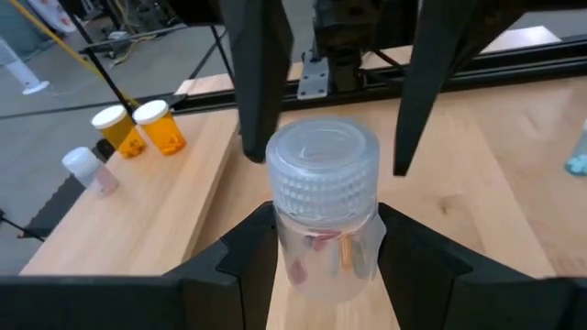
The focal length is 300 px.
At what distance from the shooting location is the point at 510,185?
32.0cm

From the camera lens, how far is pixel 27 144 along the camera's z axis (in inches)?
101.72

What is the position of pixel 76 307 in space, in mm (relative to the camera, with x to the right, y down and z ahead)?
(-28, 17, 37)

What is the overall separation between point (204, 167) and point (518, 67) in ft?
1.56

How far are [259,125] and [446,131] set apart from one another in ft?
1.24

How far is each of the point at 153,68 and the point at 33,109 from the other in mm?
1332

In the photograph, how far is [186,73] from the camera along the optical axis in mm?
2909

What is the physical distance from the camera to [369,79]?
493mm

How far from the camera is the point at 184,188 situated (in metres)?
0.36

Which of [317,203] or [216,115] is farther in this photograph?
[216,115]

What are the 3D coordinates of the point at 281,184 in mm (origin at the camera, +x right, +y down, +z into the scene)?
(-4, 4, 76)

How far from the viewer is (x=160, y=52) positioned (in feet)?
11.55

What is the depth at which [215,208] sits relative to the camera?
1.283ft

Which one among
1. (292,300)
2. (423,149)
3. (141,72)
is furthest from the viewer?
(141,72)

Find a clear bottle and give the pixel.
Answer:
[323,215]

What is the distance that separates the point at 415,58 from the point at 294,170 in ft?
0.15

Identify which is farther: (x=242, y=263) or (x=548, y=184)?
(x=548, y=184)

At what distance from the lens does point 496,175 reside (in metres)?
0.33
